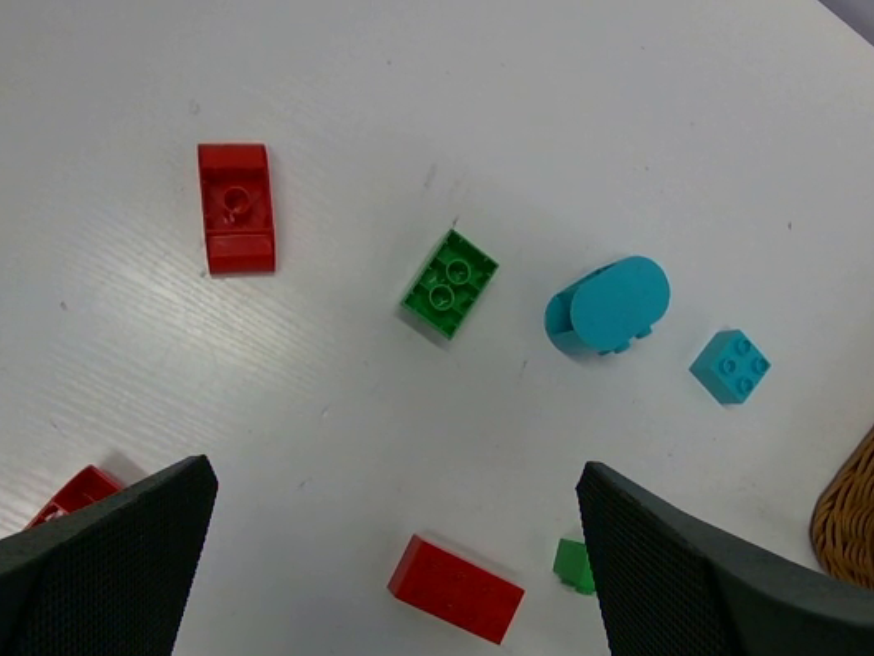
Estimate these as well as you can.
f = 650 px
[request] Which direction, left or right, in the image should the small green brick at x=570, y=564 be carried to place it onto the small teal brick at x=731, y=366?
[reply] right
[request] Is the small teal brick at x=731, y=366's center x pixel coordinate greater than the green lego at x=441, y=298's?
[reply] yes
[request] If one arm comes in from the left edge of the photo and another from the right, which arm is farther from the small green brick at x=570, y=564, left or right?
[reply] left
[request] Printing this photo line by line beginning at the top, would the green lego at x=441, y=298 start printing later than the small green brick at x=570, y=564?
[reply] no
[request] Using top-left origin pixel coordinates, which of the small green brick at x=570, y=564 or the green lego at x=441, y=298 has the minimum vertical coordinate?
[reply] the green lego
